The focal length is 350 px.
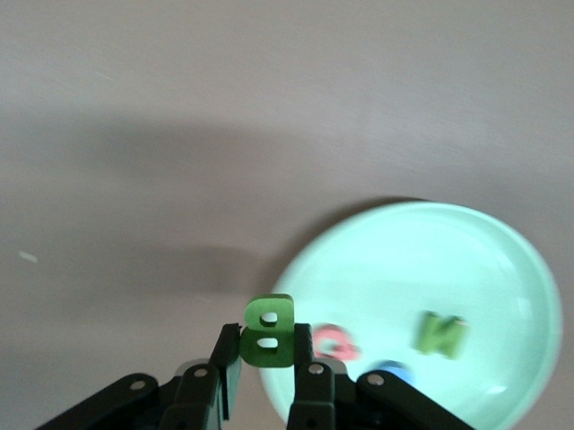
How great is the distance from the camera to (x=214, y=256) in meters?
0.24

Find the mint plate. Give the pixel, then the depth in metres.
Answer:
(502,261), 0.236 metres

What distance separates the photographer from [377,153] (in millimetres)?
227

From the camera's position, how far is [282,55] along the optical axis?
0.21 metres

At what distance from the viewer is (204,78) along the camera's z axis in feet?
0.70

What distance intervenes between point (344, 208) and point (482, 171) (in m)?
0.10

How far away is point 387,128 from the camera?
224 millimetres

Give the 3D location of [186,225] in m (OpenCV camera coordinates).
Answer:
(-0.068, 0.006, 0.232)

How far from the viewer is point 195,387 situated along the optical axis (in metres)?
0.11

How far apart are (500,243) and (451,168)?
58 mm

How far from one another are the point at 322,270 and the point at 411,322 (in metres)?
0.08

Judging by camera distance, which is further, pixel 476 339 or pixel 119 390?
pixel 476 339

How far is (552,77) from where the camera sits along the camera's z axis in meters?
0.22

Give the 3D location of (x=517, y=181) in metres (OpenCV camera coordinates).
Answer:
(0.155, -0.024, 0.235)

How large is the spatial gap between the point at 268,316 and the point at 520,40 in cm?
22.7

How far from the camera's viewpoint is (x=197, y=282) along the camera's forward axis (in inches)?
9.48

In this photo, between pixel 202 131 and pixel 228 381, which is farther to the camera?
pixel 202 131

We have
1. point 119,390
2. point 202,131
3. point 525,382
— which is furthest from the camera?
point 525,382
